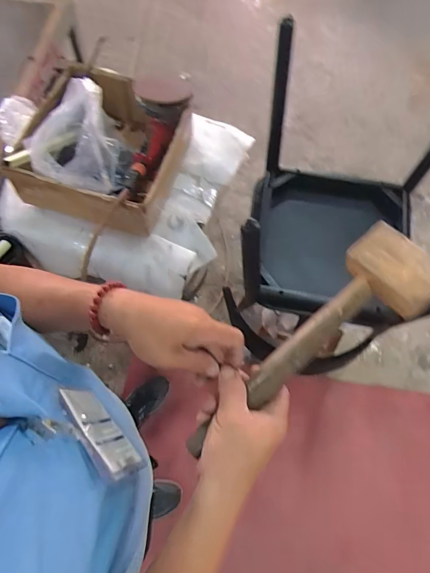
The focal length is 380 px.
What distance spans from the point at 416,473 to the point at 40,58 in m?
1.747

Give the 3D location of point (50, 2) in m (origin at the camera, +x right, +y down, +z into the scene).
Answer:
(-0.493, -0.849, 1.146)

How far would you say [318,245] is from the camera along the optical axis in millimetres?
1026

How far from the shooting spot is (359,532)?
131.6 cm

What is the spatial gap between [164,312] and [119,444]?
13.2 centimetres

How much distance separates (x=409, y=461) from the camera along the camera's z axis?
52.78 inches

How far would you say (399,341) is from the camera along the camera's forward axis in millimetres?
1416

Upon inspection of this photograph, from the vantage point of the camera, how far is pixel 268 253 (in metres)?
1.016

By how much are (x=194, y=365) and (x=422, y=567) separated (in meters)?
1.366

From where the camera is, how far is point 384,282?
37.8cm

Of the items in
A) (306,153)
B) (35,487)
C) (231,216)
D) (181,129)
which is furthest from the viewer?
(306,153)

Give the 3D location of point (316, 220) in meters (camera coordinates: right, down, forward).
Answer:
(0.275, -0.178, 1.038)

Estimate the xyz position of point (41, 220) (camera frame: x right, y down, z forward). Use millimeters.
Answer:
(-367, -140, 810)

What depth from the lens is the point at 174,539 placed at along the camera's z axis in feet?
1.092

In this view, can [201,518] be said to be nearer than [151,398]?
Yes

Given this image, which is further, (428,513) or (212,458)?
(428,513)

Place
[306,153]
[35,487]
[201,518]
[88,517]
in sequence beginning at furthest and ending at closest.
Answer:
[306,153] → [201,518] → [88,517] → [35,487]

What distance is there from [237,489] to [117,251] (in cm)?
57.7

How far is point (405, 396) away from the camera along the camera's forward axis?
4.553 ft

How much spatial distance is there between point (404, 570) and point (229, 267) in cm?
118.4

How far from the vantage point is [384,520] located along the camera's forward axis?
1.309m

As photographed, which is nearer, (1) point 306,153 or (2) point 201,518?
(2) point 201,518

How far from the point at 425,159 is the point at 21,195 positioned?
3.085 ft
